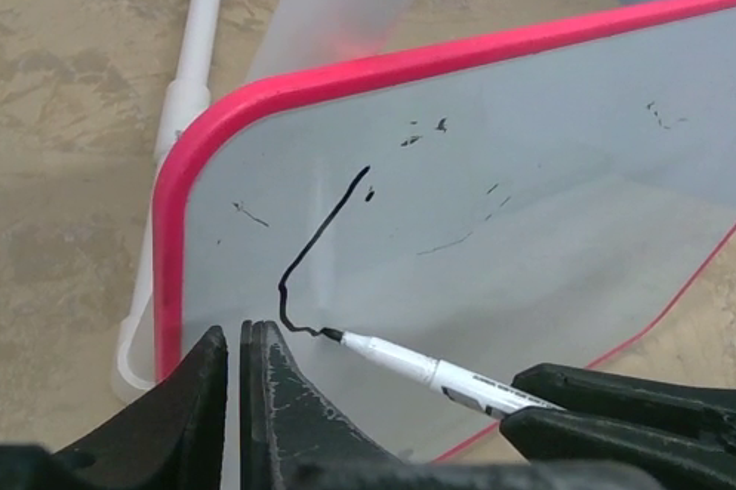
> Measure how far the marker is from the gripper's fingertips.
(1) 7.0 centimeters (2) 9.9 centimeters
(1) 7.0 centimeters
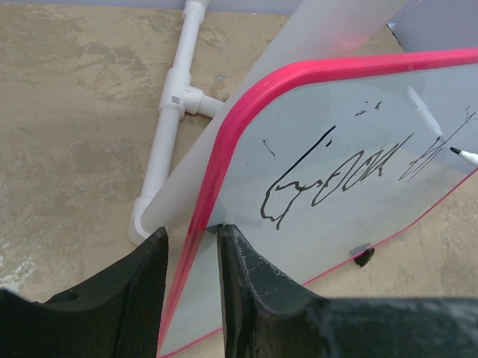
> Measure how far the whiteboard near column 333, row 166 is from the gripper's fingertips.
(1) 7.3 centimeters (2) 5.1 centimeters
(1) 7.3 centimeters
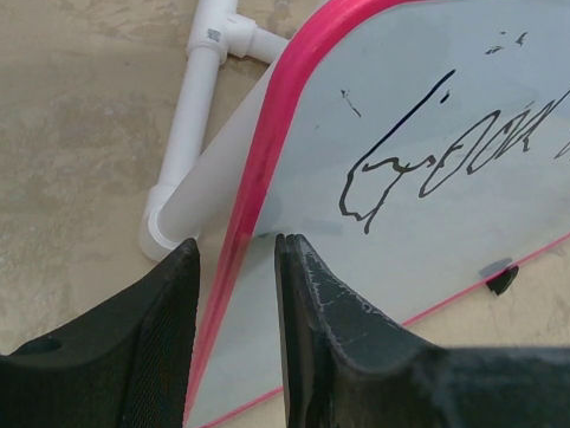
> Measure how far the whiteboard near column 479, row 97 is from the gripper's fingertips.
(1) 4.1 centimeters (2) 8.0 centimeters
(2) 8.0 centimeters
